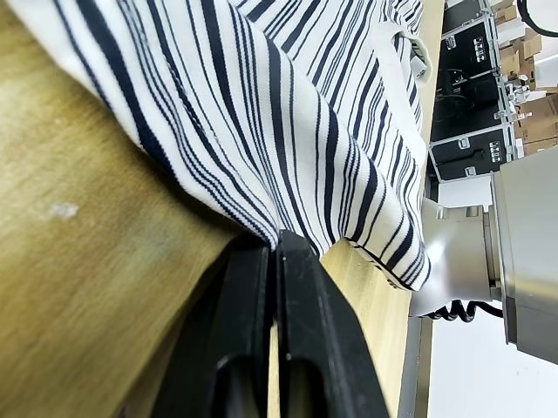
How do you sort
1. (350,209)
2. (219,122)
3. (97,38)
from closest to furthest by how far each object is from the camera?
(97,38) < (219,122) < (350,209)

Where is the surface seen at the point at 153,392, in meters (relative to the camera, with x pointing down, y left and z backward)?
(0.040, 0.030, -0.062)

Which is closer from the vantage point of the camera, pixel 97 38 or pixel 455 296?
pixel 97 38

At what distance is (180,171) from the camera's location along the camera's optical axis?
0.06 metres

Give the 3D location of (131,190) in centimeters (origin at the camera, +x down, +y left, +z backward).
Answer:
(-0.8, 3.5, -6.1)

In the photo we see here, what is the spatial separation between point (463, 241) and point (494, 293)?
0.05 metres

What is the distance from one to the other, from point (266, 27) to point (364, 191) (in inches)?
2.88

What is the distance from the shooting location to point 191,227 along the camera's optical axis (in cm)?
7.0

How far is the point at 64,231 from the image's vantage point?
51mm

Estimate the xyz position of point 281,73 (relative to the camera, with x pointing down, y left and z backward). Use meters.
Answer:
(-0.050, 0.000, -0.087)

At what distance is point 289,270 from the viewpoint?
69 mm

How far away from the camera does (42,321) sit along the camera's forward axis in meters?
0.05

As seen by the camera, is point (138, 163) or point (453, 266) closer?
point (138, 163)

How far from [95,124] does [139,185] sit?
1.5 cm

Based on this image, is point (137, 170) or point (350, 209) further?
point (350, 209)

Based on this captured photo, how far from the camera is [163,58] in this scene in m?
0.06

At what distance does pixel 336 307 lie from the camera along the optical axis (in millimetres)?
61

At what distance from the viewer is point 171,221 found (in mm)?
67

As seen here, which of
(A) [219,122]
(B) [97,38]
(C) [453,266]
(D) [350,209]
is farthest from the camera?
(C) [453,266]

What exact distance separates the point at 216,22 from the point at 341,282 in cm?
11.5

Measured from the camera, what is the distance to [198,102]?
6.9 cm

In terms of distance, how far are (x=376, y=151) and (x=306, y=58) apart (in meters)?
0.07

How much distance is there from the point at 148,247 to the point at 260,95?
5.8 centimetres
